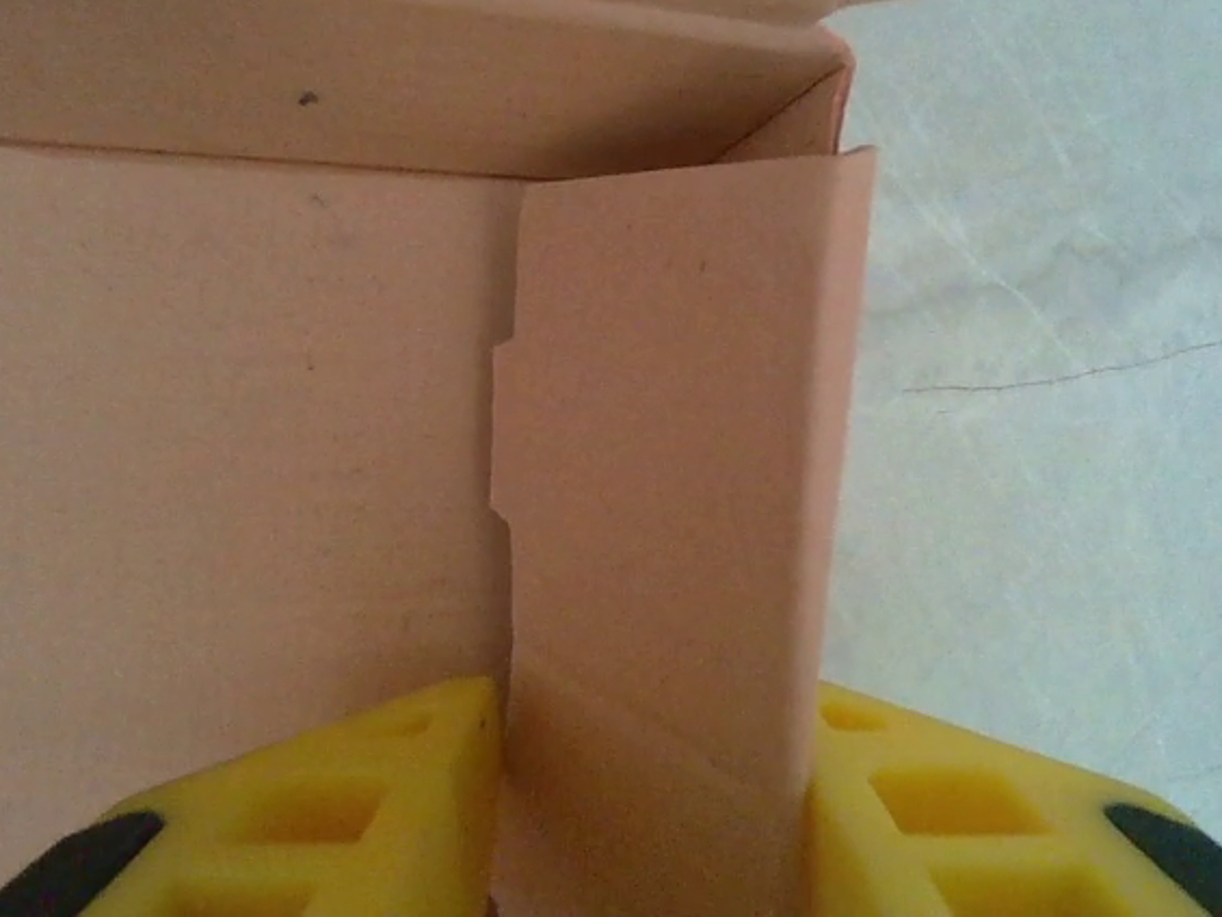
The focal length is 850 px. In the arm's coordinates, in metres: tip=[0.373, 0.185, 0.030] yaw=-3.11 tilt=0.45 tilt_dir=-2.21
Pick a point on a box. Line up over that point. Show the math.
Box: pixel (217, 422)
Spot straight below the gripper: (628, 721)
Gap right in the image ≈ -0.041 m
Gap up in the image ≈ 0.033 m
Image right, in the arm's axes = (cos(yaw), sin(yaw)) = (cos(-3.11), sin(-3.11)) = (-1.000, -0.032)
Image up, in the arm's axes = (-sin(yaw), cos(yaw)) = (0.032, -1.000)
Move = gap right * image right + gap up * image up = -0.041 * (-1.000, -0.032) + 0.033 * (0.032, -1.000) = (0.042, -0.032) m
New position = tip + move = (0.373, 0.185) + (0.042, -0.032) = (0.415, 0.153) m
Length of the move = sqrt(0.042^2 + (-0.032)^2) = 0.053 m
Already lined up (within 0.02 m)? 0.053 >= 0.02, so no
